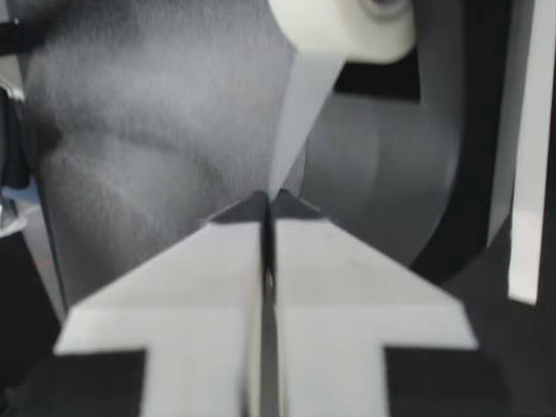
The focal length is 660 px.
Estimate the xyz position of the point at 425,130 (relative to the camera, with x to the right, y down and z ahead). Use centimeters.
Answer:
(3.7, -2.0, 16.8)

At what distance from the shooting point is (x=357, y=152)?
0.18 meters

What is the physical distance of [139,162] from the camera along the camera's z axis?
331 mm

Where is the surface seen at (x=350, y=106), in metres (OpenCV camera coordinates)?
(0.020, -0.027, 0.179)

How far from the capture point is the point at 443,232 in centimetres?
17.0

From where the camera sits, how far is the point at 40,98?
0.38 m

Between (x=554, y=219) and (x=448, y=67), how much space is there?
65mm

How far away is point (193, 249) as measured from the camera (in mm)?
90

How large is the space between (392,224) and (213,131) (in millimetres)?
129

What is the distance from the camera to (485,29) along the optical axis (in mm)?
155

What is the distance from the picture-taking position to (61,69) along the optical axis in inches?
14.01

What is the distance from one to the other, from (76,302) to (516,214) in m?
0.32

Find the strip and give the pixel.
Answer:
(296, 113)

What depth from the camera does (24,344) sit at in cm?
210.2

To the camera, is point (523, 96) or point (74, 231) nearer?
point (523, 96)

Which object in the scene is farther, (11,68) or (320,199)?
(11,68)

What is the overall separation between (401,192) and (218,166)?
13.0 centimetres

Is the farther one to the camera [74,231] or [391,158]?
[74,231]
